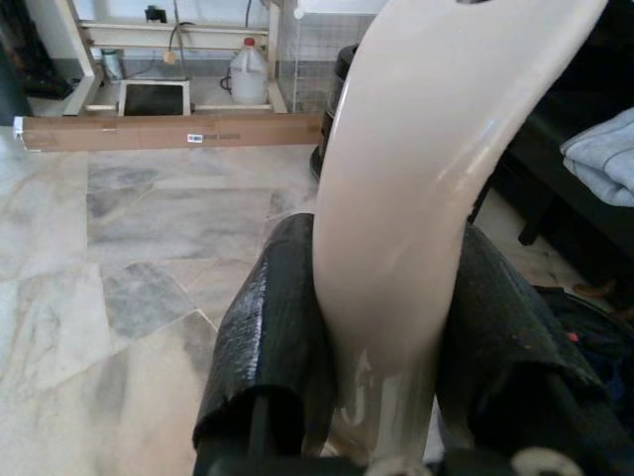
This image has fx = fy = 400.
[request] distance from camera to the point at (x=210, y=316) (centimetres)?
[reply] 86.5 cm.
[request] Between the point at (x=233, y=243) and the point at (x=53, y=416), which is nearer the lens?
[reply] The point at (x=53, y=416).
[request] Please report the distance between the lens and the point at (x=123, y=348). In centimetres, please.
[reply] 79.7 cm.
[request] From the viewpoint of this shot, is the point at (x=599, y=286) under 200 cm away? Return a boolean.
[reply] True
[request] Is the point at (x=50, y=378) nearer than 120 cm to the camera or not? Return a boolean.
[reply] True
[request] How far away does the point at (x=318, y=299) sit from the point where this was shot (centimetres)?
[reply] 6.5 cm.
